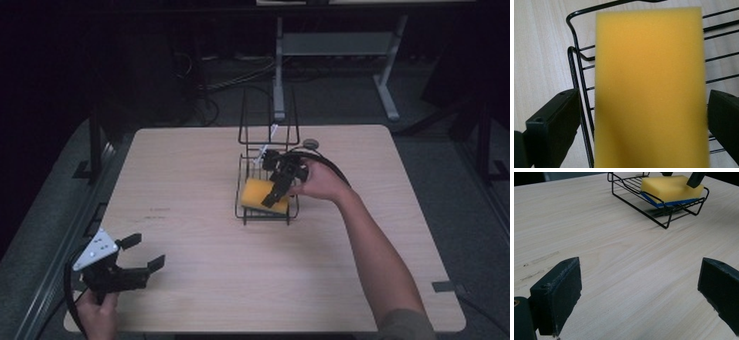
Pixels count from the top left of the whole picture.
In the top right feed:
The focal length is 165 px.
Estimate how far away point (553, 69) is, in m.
0.181
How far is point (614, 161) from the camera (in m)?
0.100
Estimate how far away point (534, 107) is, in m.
0.180
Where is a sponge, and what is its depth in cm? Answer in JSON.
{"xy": [650, 88], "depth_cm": 10.3}
